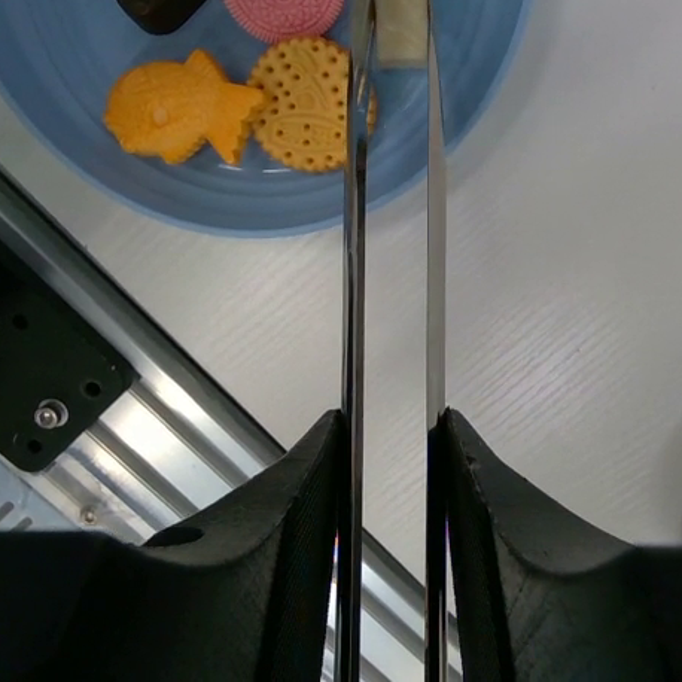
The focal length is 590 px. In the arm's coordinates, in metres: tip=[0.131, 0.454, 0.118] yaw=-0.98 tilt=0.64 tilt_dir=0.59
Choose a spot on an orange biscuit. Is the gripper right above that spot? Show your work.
Orange biscuit: pixel (303, 72)
Going straight down, the gripper lands at: (391, 320)
Offset right in the picture ~ -0.032 m
Offset up in the picture ~ 0.095 m
Picture right, in the arm's axes = (cos(yaw), sin(yaw)) = (cos(-0.98), sin(-0.98)) = (0.557, -0.830)
Picture up, in the arm's axes = (-sin(yaw), cos(yaw)) = (0.830, 0.557)
Move = offset right * picture right + offset up * picture up = -0.032 * (0.557, -0.830) + 0.095 * (0.830, 0.557) = (0.061, 0.079) m
New position = tip + move = (0.131, 0.454) + (0.061, 0.079) = (0.192, 0.533) m
Distance to move = sqrt(0.061**2 + 0.079**2) = 0.100 m
Lined up (within 0.02 m)? 0.100 >= 0.02, so no
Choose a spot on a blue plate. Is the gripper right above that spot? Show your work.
Blue plate: pixel (54, 40)
Going straight down, the gripper lands at: (391, 320)
Offset right in the picture ~ -0.124 m
Offset up in the picture ~ 0.106 m
Picture right, in the arm's axes = (cos(yaw), sin(yaw)) = (cos(-0.98), sin(-0.98)) = (0.557, -0.830)
Picture up, in the arm's axes = (-sin(yaw), cos(yaw)) = (0.830, 0.557)
Move = offset right * picture right + offset up * picture up = -0.124 * (0.557, -0.830) + 0.106 * (0.830, 0.557) = (0.019, 0.162) m
New position = tip + move = (0.131, 0.454) + (0.019, 0.162) = (0.150, 0.616) m
Distance to move = sqrt(0.019**2 + 0.162**2) = 0.163 m
Lined up (within 0.02 m)? 0.163 >= 0.02, so no
